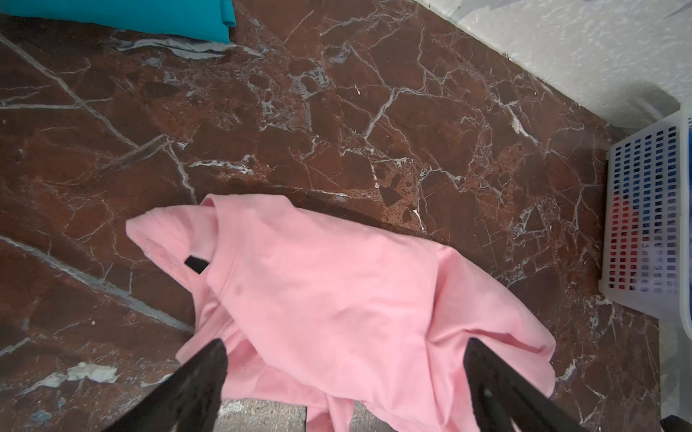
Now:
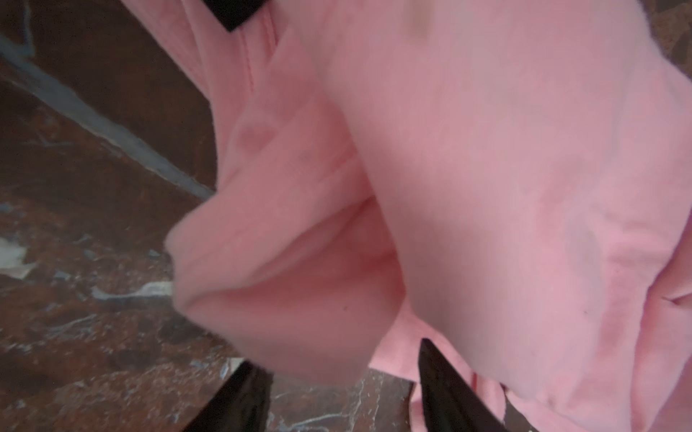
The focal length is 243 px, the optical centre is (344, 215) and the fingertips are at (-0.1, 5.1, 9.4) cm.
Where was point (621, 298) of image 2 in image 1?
[409, 349]
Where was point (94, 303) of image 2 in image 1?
[141, 389]
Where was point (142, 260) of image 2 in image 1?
[163, 365]
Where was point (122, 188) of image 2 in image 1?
[157, 334]
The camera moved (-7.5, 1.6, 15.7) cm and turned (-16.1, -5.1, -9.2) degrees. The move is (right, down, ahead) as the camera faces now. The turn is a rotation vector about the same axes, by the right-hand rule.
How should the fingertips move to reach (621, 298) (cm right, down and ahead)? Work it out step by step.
In image 1: (409, 349)
Lens distortion: small
Without the rotation = (409, 349) rotated by (16.1, 5.1, 9.2) degrees = (409, 281)
Parallax in x = 409 - 621 = -212 px
Pixels from centre = 409 - 344 = 65 px
Depth = (focal length * move right - pixels from centre * move ahead) / parallax = (243 * (-7.5) - 65 * 15.7) / (-212) = (-1822.5 - 1020.5) / (-212) = -2843 / (-212) = 13.4 cm
Right of the camera: about 15.3 cm
Down from the camera: about 4.3 cm
Offset = (right, down, depth) - fingertips = (15.3, 4.3, 13.4) - (-0.1, 5.1, 9.4) = (15.4, -0.8, 4.0) cm
Would closing now pinch that exact spot? no
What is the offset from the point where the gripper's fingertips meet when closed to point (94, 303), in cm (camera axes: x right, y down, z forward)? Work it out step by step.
In image 1: (141, 389)
Lens distortion: small
Without the rotation = (141, 389) rotated by (16.1, 5.1, 9.2) degrees = (181, 269)
Parallax in x = 181 - 94 = 87 px
Pixels from centre = 181 - 344 = -163 px
Depth = (focal length * move right - pixels from centre * move ahead) / parallax = (243 * (-7.5) - (-163) * 15.7) / 87 = (-1822.5 - (-2559.1)) / 87 = 736.6 / 87 = 8.5 cm
Right of the camera: about -8.8 cm
Down from the camera: about 2.9 cm
Offset = (right, down, depth) - fingertips = (-8.8, 2.9, 8.5) - (-0.1, 5.1, 9.4) = (-8.7, -2.2, -0.9) cm
Would closing now pinch that exact spot? no
